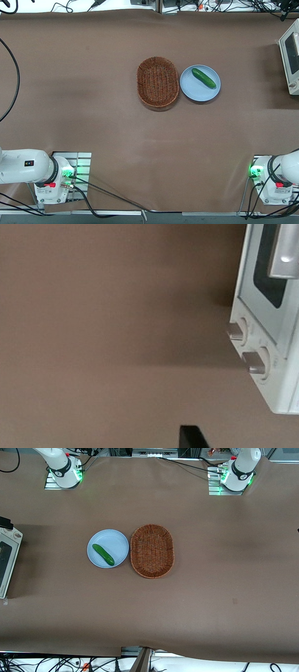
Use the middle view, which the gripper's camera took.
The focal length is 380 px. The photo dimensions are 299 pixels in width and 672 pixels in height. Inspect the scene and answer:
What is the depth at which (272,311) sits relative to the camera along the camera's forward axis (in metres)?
0.420

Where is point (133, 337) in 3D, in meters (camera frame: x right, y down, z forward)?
(-0.025, 0.002, 0.586)

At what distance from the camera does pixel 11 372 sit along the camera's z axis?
59.1cm

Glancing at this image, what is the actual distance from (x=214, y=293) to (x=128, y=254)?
141 mm

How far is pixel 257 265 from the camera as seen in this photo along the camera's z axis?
473mm

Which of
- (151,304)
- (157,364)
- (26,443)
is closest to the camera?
(151,304)

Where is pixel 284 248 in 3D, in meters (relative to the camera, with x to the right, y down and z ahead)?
(0.119, -0.078, 0.345)

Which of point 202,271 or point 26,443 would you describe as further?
point 26,443

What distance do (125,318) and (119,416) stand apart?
0.188 metres

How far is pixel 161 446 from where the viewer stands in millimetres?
701

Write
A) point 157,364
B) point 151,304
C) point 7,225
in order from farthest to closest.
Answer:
point 157,364
point 151,304
point 7,225

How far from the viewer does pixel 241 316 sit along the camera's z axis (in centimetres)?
51.0

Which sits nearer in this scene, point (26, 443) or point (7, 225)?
point (7, 225)

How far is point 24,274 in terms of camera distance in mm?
515

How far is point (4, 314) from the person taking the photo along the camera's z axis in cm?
54.0

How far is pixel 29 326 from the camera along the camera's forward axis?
0.556 metres

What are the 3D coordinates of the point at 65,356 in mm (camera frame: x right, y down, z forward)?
(-132, 33, 589)

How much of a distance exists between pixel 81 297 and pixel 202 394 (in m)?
0.265

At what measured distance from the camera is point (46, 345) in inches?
22.62

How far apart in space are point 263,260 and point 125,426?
1.218ft

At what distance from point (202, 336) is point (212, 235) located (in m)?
0.160

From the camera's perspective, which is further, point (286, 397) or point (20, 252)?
point (20, 252)

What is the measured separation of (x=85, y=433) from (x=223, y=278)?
35.5 cm
